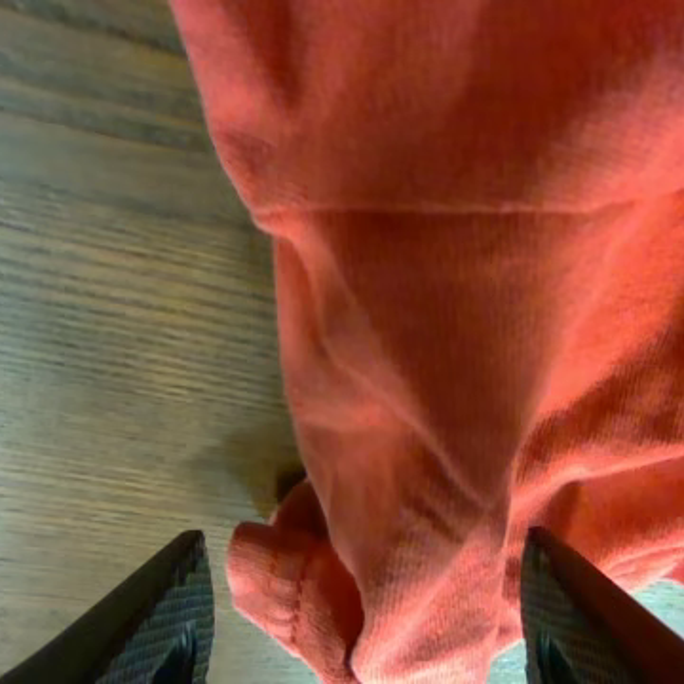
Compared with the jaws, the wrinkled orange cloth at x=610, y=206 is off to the right.
